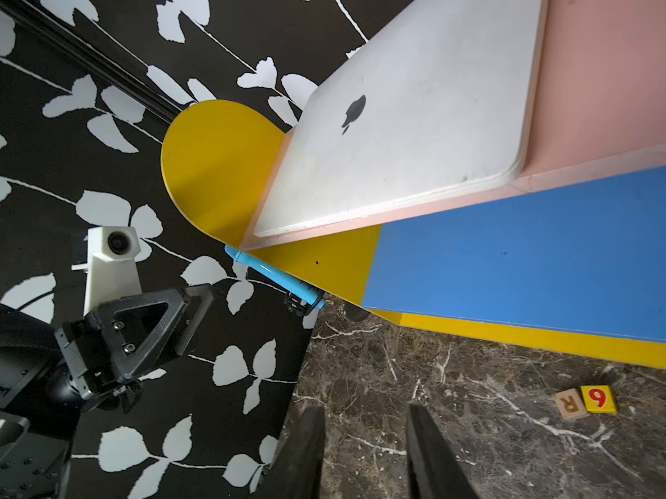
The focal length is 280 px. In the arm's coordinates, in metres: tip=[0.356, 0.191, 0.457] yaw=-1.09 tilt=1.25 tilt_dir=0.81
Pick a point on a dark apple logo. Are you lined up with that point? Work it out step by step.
Dark apple logo: at (357, 106)
Where the gripper would land if lowered vertically: (607, 467)
Offset right in the picture ≈ -0.021 m
Offset up in the picture ≈ 0.248 m
Picture right, in the arm's axes = (cos(yaw), sin(yaw)) = (cos(-1.09), sin(-1.09)) = (0.462, -0.887)
Picture up, in the arm's axes = (-sin(yaw), cos(yaw)) = (0.887, 0.462)
Move = offset right × picture right + offset up × picture up = -0.021 × (0.462, -0.887) + 0.248 × (0.887, 0.462) = (0.210, 0.133) m
New position = tip + move = (0.356, 0.191) + (0.210, 0.133) = (0.566, 0.324) m
Distance to move = √(0.210² + 0.133²) = 0.249 m
Lined up (within 0.02 m)? 0.249 ≥ 0.02, so no
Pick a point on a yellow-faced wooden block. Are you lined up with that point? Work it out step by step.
Yellow-faced wooden block: at (599, 401)
Where the gripper would land if lowered vertically: (607, 467)
Offset right in the picture ≈ 0.023 m (measured parallel to the ground, though from here the point appears left of the landing spot)
Offset up in the picture ≈ 0.064 m
Picture right, in the arm's axes = (cos(yaw), sin(yaw)) = (cos(-1.09), sin(-1.09)) = (0.462, -0.887)
Picture up, in the arm's axes = (-sin(yaw), cos(yaw)) = (0.887, 0.462)
Move = offset right × picture right + offset up × picture up = 0.023 × (0.462, -0.887) + 0.064 × (0.887, 0.462) = (0.067, 0.009) m
New position = tip + move = (0.356, 0.191) + (0.067, 0.009) = (0.423, 0.200) m
Distance to move = √(0.067² + 0.009²) = 0.068 m
Lined up (within 0.02 m)? 0.068 ≥ 0.02, so no
